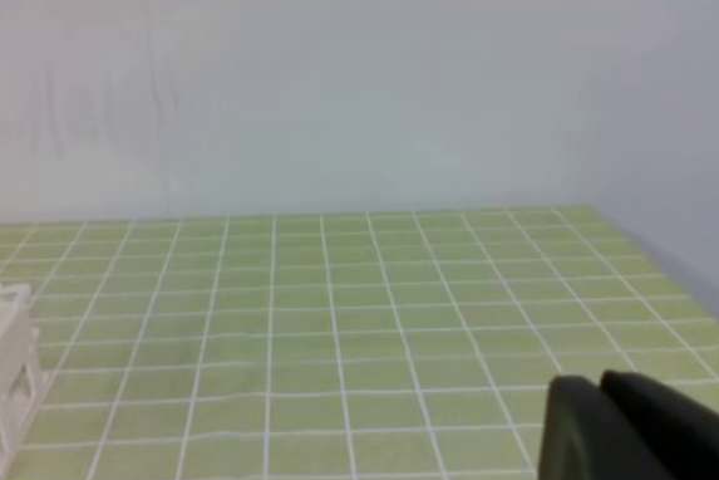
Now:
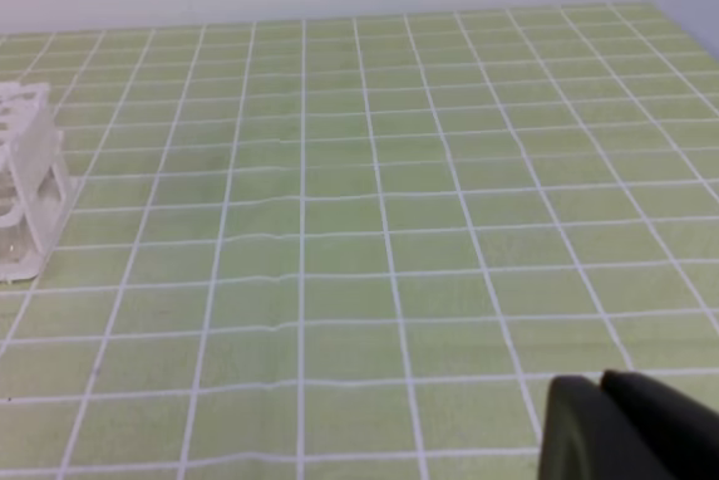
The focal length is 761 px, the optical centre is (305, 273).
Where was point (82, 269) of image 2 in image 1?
[46, 469]
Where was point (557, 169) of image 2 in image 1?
[510, 368]
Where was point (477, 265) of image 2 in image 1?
[437, 469]
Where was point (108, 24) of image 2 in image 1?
[89, 216]
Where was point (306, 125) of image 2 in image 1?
[274, 319]
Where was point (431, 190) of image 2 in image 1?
[391, 388]
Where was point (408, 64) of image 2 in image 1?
[370, 261]
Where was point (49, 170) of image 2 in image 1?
[22, 368]
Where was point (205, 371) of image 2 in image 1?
out of view
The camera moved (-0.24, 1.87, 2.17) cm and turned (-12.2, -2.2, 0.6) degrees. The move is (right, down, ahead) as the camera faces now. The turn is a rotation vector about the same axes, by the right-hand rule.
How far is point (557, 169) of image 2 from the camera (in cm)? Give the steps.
Same point in image 1: (510, 368)
Lens distortion: small
Without the rotation = (510, 368) rotated by (12.2, 2.2, -0.6) degrees = (541, 203)
Shift in y = 203 - 169 = 34 px
Pixels from centre = 203 - 273 = -70 px
Depth = (focal length · move down - pixels from centre · move ahead) / shift = (761 · 1.87 - (-70) · 2.17) / 34 = (1423.07 - (-151.9)) / 34 = 1574.97 / 34 = 46.3 cm
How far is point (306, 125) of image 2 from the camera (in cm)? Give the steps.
Same point in image 1: (274, 319)
Lens distortion: small
Without the rotation = (274, 319) rotated by (12.2, 2.2, -0.6) degrees = (303, 156)
Shift in y = 156 - 125 = 31 px
Pixels from centre = 156 - 273 = -117 px
Depth = (focal length · move down - pixels from centre · move ahead) / shift = (761 · 1.87 - (-117) · 2.17) / 31 = (1423.07 - (-253.89)) / 31 = 1676.96 / 31 = 54.1 cm
